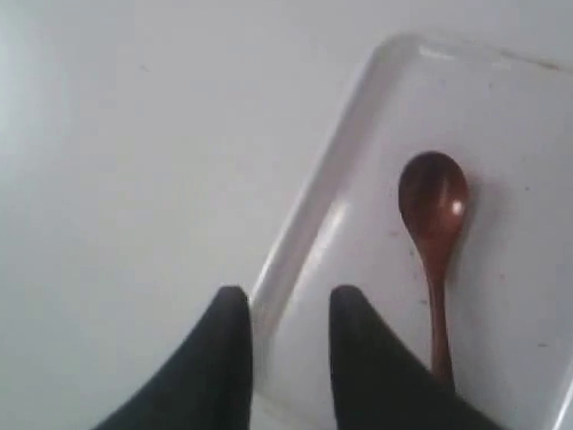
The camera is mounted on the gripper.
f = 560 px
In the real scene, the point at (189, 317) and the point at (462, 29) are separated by 10.7 in, point to point.
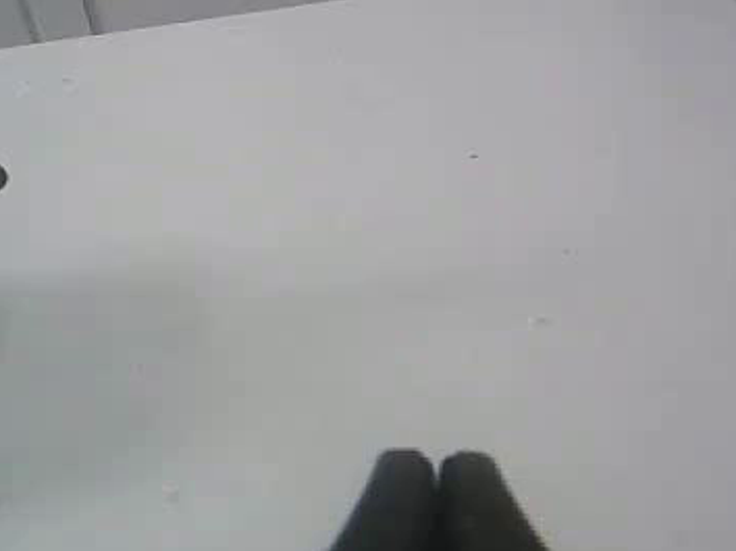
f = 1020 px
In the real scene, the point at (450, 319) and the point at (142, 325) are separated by 5.1 in, point to point.
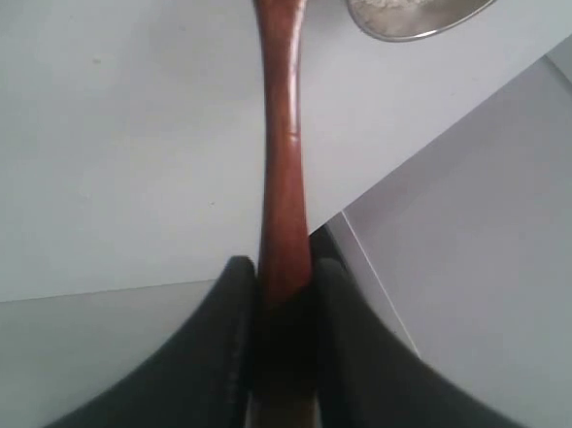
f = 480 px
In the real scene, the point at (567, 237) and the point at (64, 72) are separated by 30.3 in, point to point.
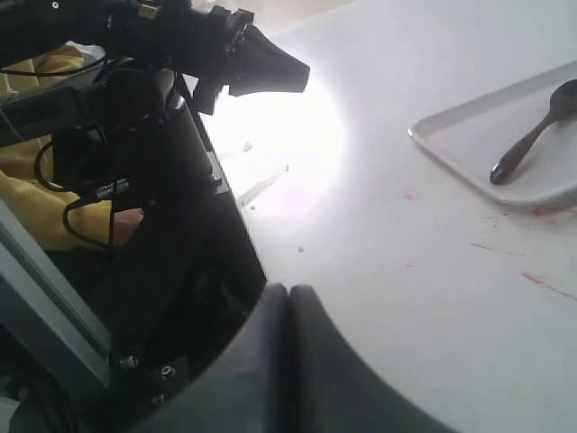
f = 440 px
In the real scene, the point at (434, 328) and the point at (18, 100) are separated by 18.0 in, point to point.
